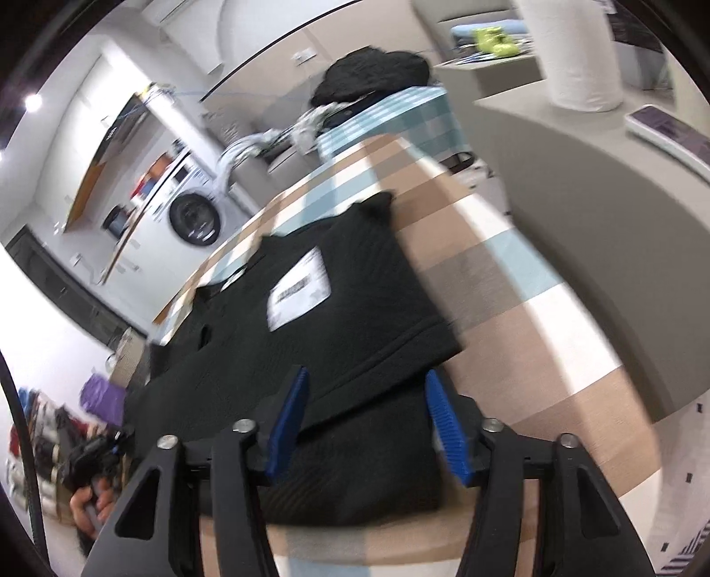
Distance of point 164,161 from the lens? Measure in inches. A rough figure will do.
Roughly 65 in from the viewpoint.
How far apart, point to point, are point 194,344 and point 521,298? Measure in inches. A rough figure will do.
18 in or so.
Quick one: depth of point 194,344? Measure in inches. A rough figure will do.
Its depth is about 15 in.
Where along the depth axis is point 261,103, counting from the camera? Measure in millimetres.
Roughly 1852 mm.
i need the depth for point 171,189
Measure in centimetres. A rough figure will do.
It's roughly 170 cm from the lens.
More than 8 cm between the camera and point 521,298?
Yep.
